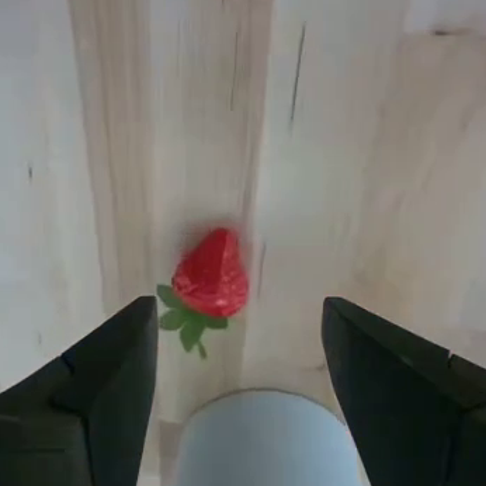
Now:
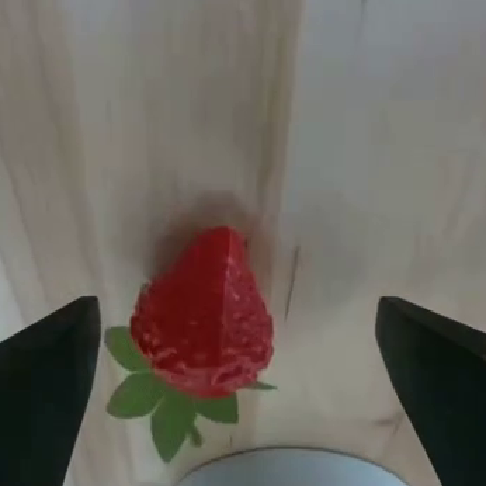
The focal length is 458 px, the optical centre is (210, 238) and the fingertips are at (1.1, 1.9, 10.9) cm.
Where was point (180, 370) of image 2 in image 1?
[197, 296]
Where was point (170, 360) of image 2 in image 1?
[193, 291]
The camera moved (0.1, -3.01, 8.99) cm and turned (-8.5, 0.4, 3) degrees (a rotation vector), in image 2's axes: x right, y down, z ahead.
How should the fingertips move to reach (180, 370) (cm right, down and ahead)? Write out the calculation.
Same point in image 1: (197, 296)
Lens distortion: small
Corrected for the turn = (197, 296) rotated by (8.5, -0.4, -3) degrees = (195, 228)
Shift in y = 228 - 370 = -142 px
Pixels from centre = 228 - 238 = -10 px
Depth = (focal length · move down - pixels from centre · move ahead) / shift = (458 · (-3.01) - (-10) · 8.99) / (-142) = (-1378.58 - (-89.9)) / (-142) = -1288.68 / (-142) = 9.1 cm
Right of the camera = (x - centre x) · depth / focal length = (180 - 210) · 9.1 / 458 = -0.6 cm
Down from the camera = (y - centre y) · depth / focal length = (370 - 238) · 9.1 / 458 = 2.6 cm
From the fingertips = (right, down, depth) - fingertips = (-0.6, 2.6, 9.1) - (1.1, 1.9, 10.9) = (-1.7, 0.7, -1.8) cm
If I closed now, would that point be between the fingertips? yes
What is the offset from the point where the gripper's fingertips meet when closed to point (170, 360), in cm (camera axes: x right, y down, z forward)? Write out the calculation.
Same point in image 1: (193, 291)
Lens distortion: small
Corrected for the turn = (193, 291) rotated by (8.5, -0.4, -3) degrees = (191, 224)
Shift in y = 224 - 360 = -136 px
Pixels from centre = 224 - 238 = -14 px
Depth = (focal length · move down - pixels from centre · move ahead) / shift = (458 · (-3.01) - (-14) · 8.99) / (-136) = (-1378.58 - (-125.86)) / (-136) = -1252.72 / (-136) = 9.2 cm
Right of the camera = (x - centre x) · depth / focal length = (170 - 210) · 9.2 / 458 = -0.8 cm
Down from the camera = (y - centre y) · depth / focal length = (360 - 238) · 9.2 / 458 = 2.5 cm
From the fingertips = (right, down, depth) - fingertips = (-0.8, 2.5, 9.2) - (1.1, 1.9, 10.9) = (-1.9, 0.6, -1.7) cm
If I closed now, would that point be between the fingertips? yes
